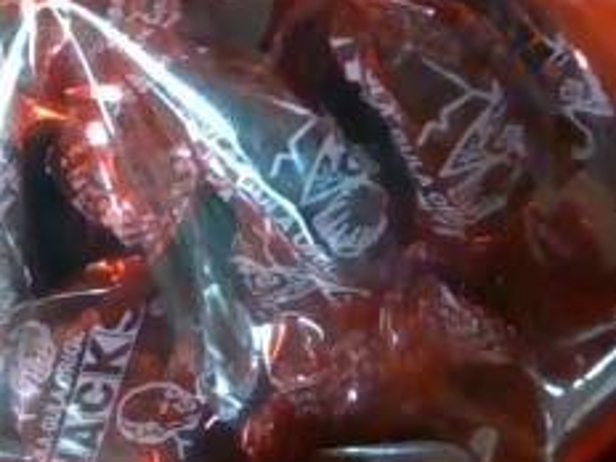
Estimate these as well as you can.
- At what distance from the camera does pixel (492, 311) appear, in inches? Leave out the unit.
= 3.3
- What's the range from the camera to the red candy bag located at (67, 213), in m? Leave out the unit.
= 0.084
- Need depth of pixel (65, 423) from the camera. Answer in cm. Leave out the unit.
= 8.4
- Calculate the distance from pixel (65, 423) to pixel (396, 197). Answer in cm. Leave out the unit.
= 3.9
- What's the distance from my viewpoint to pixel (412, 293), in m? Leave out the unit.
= 0.082
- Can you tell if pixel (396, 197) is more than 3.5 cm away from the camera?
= Yes
